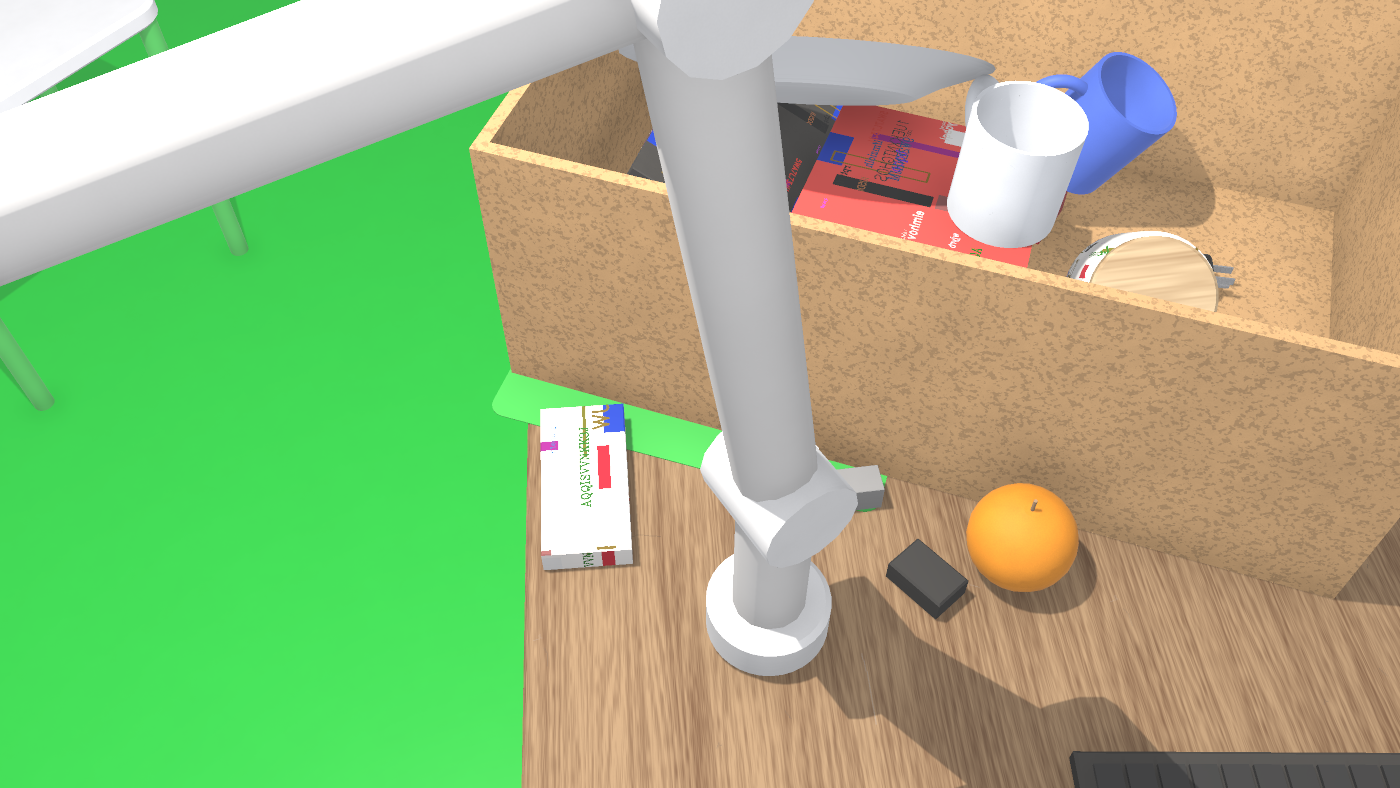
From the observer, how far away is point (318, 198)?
6.763 feet

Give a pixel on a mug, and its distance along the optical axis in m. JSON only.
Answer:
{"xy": [1107, 124], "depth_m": 0.927}

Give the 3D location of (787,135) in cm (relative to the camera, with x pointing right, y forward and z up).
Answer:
(7.1, 99.5, 21.0)

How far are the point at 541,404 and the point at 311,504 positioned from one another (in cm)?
87.2

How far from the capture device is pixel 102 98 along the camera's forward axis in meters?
0.360

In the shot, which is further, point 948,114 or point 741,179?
point 948,114

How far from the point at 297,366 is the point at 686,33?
1577 millimetres

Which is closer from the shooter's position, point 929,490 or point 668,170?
point 668,170

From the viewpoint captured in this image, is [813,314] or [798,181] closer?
[813,314]

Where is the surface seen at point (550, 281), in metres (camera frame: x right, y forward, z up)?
(-0.103, 0.841, 0.077)

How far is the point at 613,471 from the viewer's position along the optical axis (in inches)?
33.77

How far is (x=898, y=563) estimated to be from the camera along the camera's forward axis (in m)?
0.813

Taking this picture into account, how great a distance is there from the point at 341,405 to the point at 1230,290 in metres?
1.243

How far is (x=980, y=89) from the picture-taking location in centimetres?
84.4

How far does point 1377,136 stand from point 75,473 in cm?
162.1

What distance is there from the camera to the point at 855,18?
1.061 metres

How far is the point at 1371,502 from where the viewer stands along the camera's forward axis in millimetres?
737

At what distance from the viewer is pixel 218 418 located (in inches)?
69.65
